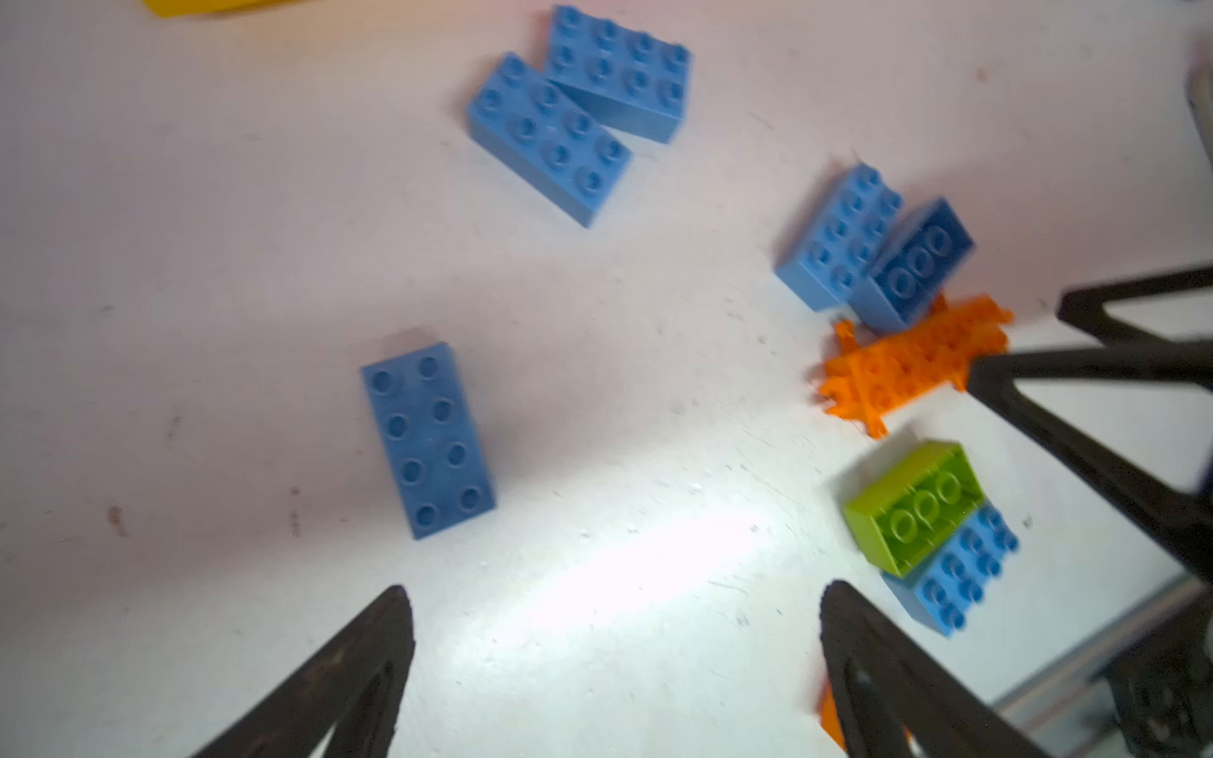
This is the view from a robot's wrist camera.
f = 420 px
With the blue brick at (x=528, y=124) as the reference, the pronged orange lego at (x=882, y=374) lies to the right in the picture.
from the camera's view, the small lime green four-stud brick at (x=911, y=509) is, relative to the blue lego at (x=621, y=72), on the right.
Considering only the image's vertical axis, the way the blue brick at (x=528, y=124) lies from the small lime green four-stud brick at (x=911, y=509) is up.
Along the image's vertical axis, the blue lego at (x=621, y=72) is displaced from the pronged orange lego at (x=882, y=374) in this direction: up.
